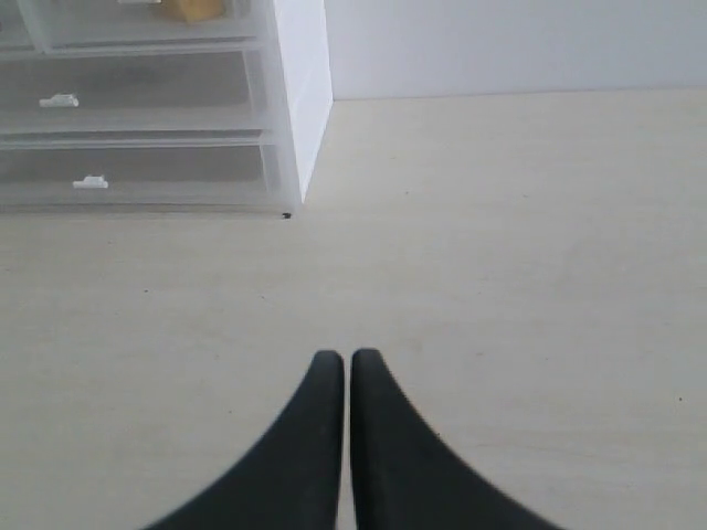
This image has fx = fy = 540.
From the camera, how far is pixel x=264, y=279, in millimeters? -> 413 mm.
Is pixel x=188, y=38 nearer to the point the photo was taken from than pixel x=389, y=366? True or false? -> False.
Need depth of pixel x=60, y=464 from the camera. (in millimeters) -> 297 mm.
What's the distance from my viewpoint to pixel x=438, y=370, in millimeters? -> 334 mm.
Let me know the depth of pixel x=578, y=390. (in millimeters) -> 317 mm.
